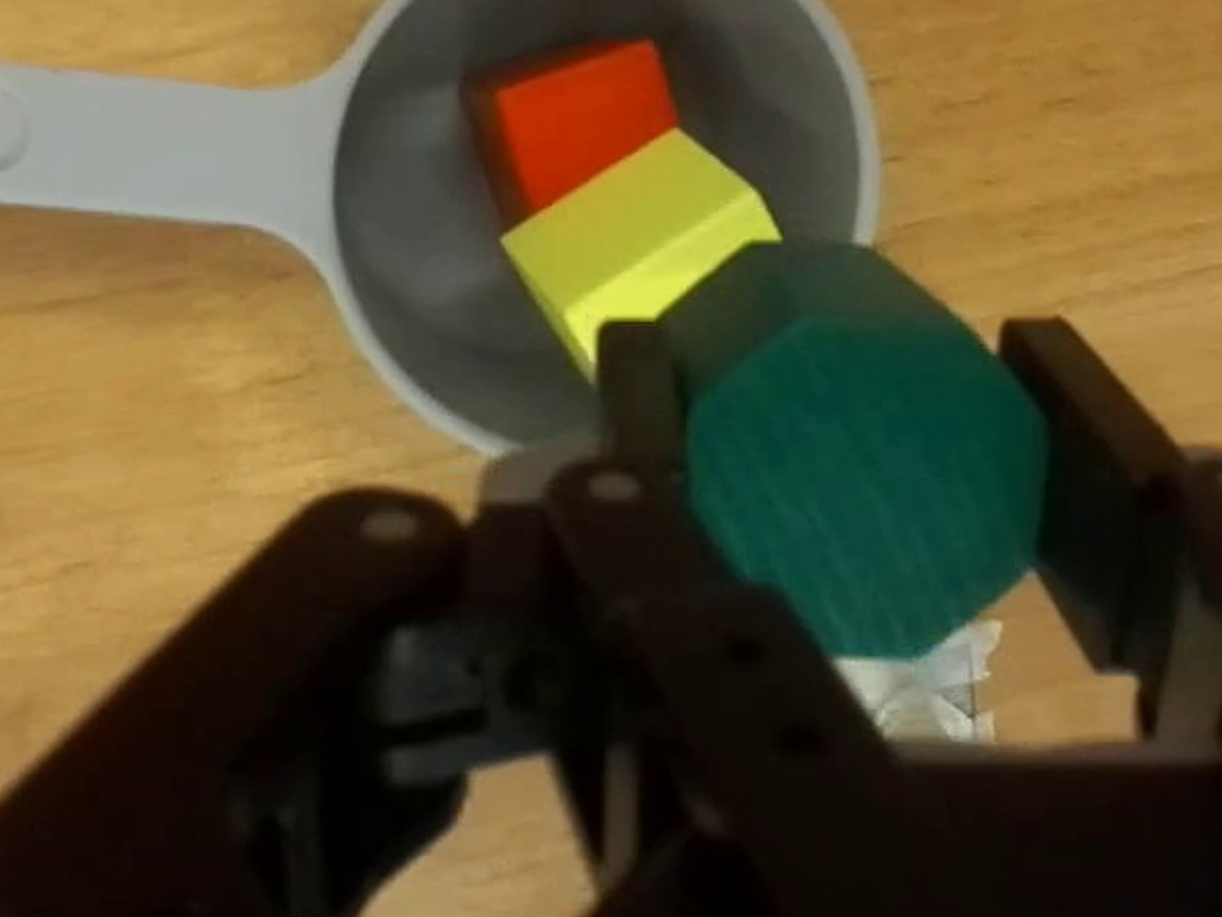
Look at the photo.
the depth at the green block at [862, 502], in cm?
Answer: 15.6 cm
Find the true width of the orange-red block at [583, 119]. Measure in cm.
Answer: 2.0 cm
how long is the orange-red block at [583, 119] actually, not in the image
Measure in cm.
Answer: 3.1 cm
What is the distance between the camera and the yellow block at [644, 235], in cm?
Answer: 21.7 cm
